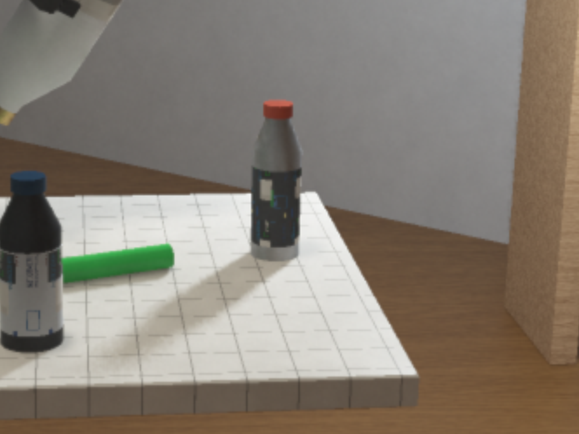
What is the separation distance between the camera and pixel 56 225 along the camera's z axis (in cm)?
124.8

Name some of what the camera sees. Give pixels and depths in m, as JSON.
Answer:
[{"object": "bottle", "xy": [276, 185], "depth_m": 1.481}]

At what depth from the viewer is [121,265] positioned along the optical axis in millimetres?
1438

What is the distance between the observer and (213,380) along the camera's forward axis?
121.8 cm

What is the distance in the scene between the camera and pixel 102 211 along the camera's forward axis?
1651 millimetres

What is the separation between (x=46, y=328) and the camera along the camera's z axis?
4.133 ft

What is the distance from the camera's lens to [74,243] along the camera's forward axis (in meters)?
1.544

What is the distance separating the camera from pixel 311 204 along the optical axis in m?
1.699

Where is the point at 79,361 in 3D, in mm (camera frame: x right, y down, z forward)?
(-179, 123, 1246)

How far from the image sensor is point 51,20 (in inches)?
58.75
